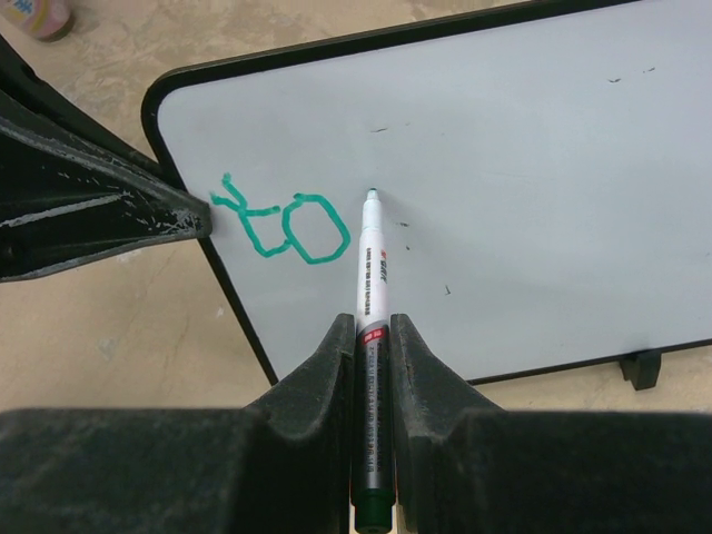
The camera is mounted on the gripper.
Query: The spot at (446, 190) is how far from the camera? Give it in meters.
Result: around 0.208 m
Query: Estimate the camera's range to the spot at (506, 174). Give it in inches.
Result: around 8.0 in
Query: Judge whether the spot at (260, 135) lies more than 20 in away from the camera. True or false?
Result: false
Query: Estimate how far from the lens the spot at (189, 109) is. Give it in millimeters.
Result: around 181 mm
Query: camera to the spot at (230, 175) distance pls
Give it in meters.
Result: around 0.200 m
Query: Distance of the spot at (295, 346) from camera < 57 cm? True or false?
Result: true
